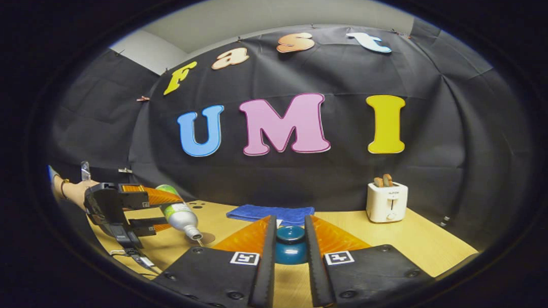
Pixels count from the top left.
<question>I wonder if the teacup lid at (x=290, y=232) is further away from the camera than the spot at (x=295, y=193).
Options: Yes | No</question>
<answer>No</answer>
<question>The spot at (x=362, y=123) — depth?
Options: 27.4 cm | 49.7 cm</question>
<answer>49.7 cm</answer>
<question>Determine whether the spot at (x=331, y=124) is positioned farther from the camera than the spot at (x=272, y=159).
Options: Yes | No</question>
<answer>No</answer>
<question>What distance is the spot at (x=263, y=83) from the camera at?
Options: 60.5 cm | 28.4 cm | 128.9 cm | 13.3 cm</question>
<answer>60.5 cm</answer>
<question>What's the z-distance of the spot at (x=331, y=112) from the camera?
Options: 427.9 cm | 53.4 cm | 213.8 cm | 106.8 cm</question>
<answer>53.4 cm</answer>
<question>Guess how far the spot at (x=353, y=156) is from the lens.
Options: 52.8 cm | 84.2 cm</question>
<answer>52.8 cm</answer>
